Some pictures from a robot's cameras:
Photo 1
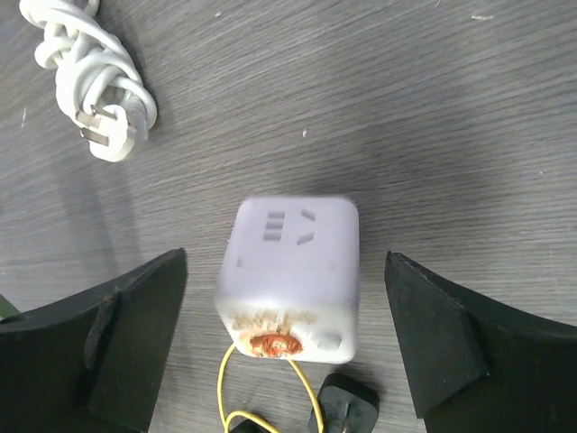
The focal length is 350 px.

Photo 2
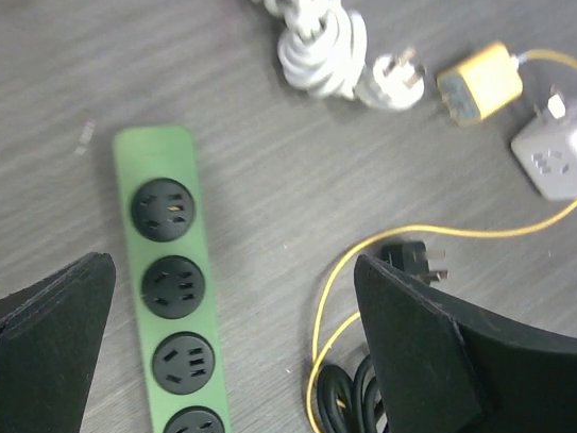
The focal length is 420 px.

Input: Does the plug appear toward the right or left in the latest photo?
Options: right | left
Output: right
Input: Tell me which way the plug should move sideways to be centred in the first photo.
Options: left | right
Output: right
